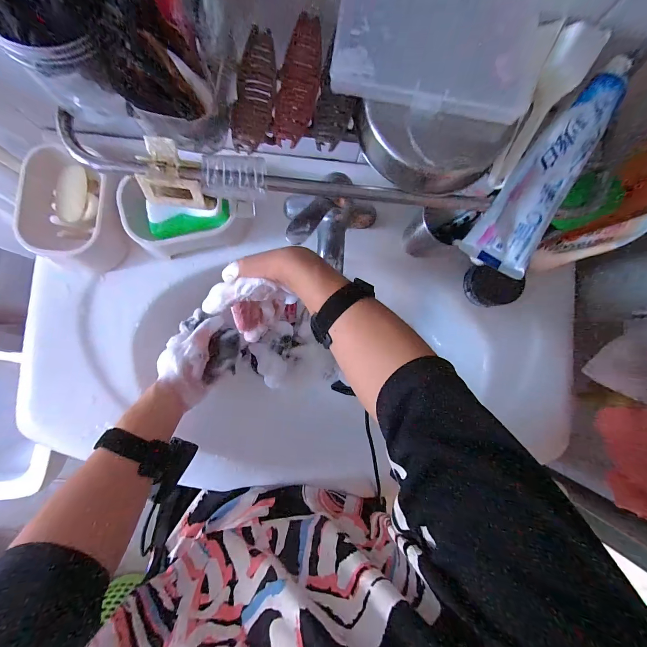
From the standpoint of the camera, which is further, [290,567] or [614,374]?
[614,374]

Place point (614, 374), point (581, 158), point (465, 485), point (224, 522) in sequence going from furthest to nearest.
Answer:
point (614, 374) → point (224, 522) → point (581, 158) → point (465, 485)

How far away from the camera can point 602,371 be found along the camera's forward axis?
0.475 metres

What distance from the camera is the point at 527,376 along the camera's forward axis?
1.567 ft

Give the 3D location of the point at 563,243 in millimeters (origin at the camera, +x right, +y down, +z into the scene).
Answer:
(325, -108, 407)

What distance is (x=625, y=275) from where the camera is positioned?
439 mm

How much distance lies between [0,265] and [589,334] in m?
1.159

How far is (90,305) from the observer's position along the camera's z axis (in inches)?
17.15

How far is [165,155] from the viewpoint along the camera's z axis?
237 mm

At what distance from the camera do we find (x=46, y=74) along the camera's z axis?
0.659 ft

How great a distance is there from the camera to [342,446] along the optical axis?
55.5 cm

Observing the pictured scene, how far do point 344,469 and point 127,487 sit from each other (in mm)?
357

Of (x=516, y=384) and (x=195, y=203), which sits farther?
(x=516, y=384)

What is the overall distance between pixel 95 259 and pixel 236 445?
0.372 meters

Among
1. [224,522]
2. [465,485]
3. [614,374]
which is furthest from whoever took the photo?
[614,374]

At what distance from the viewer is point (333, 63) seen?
216mm

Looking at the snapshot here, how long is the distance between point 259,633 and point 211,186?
33.8 cm

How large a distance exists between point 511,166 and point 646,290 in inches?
12.80

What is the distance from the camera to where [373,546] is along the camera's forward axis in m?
0.297

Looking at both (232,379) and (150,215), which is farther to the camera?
(232,379)

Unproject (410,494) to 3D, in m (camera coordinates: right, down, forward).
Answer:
(0.068, 0.132, 0.233)

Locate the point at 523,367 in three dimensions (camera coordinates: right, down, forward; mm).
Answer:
(318, 70, 477)

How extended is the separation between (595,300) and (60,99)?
694 millimetres
